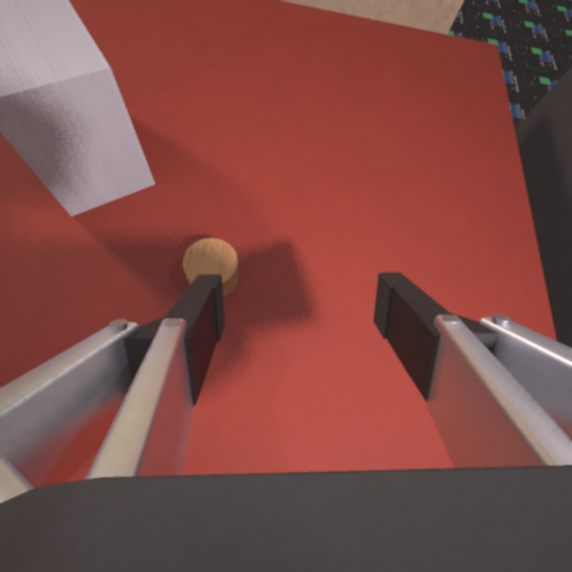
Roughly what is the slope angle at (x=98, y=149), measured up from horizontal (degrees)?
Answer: 90
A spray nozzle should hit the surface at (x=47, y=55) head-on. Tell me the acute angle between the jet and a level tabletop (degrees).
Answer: 90
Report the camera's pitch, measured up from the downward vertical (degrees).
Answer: 24
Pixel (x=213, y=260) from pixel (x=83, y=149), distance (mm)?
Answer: 112
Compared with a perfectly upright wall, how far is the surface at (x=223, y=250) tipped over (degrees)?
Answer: 90
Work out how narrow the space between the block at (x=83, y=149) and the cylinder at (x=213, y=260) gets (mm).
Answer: 81
